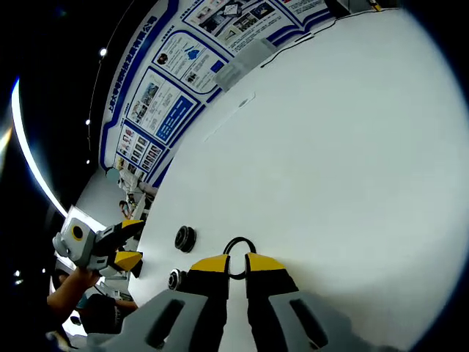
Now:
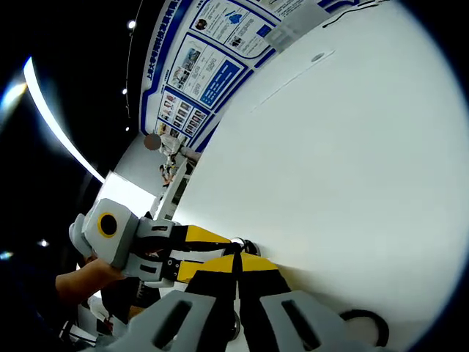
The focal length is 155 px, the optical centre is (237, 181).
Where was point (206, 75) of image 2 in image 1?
[162, 110]
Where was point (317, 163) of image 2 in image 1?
[223, 178]
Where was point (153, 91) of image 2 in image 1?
[113, 124]
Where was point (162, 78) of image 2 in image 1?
[122, 111]
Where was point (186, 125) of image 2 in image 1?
[143, 160]
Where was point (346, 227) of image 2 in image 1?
[231, 203]
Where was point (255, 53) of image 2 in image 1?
[207, 89]
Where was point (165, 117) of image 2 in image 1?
[124, 152]
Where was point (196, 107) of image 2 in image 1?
[152, 142]
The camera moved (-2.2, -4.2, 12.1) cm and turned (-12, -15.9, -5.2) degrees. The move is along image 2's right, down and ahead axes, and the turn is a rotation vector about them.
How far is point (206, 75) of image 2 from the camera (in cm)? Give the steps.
Match in image 1: (162, 110)
Lens distortion: too large to triangulate
Depth: about 194.6 cm
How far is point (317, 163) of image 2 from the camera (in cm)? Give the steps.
Match in image 1: (223, 178)
Lens distortion: too large to triangulate
Depth: about 12.8 cm
